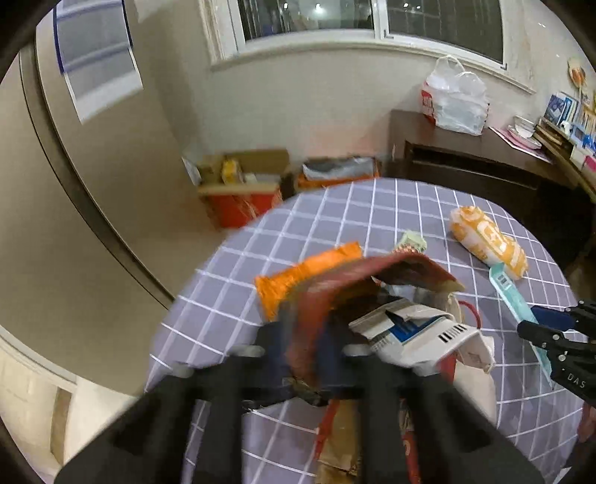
I want to know how far the spot at pixel (x=236, y=199) is from the camera. [metres] Roughly is fine. Answer: 1.09
Quick one: how much further out is the spot at pixel (x=444, y=291) than the spot at pixel (x=308, y=341)? [metres] Roughly is fine. Answer: 0.04
Of the spot at pixel (x=320, y=56) and the spot at pixel (x=276, y=427), which has the smaller depth? Answer: spot at pixel (x=276, y=427)
Of the two, the spot at pixel (x=270, y=105) and the spot at pixel (x=247, y=134), which one is farther back? Answer: spot at pixel (x=247, y=134)
